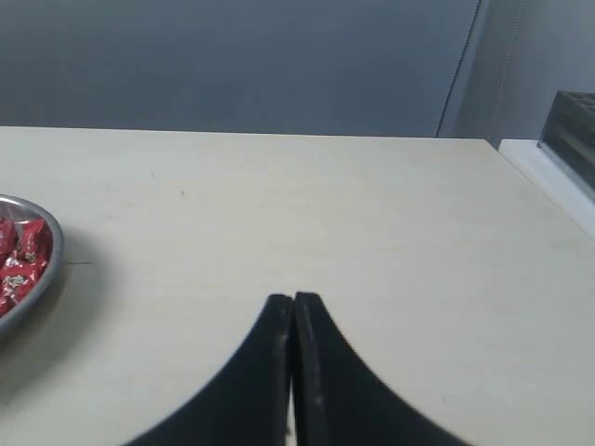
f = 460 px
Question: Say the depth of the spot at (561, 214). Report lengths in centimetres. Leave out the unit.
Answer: 54.5

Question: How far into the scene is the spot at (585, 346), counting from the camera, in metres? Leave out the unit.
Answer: 0.373

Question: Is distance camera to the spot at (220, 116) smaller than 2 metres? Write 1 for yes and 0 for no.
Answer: 1

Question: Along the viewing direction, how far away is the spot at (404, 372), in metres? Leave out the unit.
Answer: 0.339

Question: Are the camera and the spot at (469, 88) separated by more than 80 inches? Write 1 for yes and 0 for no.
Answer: 0

